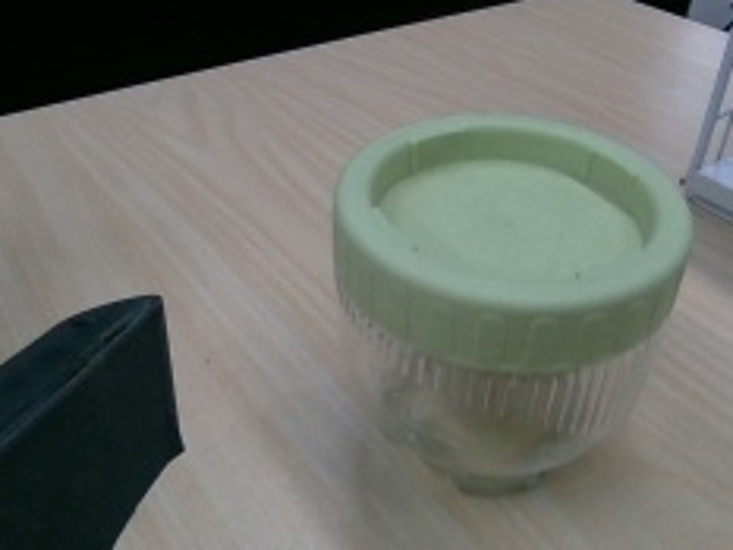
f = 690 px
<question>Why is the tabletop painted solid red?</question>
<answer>The tabletop isn't red; it has a light wood-grain surface.</answer>
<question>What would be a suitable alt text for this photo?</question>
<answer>A clear ribbed container with a pale green lid stands on a wooden table.</answer>
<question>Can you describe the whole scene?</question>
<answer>A see-through container with a pale green lid sits on a light wood-grain tabletop. A dark, angular object pokes in at the lower left, and part of a white frame-like object shows at the right edge. The area beyond the table at the upper left is black.</answer>
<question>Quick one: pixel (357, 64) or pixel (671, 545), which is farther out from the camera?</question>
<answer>Ranking pixel (671, 545) and pixel (357, 64) by depth, the farther comes out as pixel (357, 64).</answer>
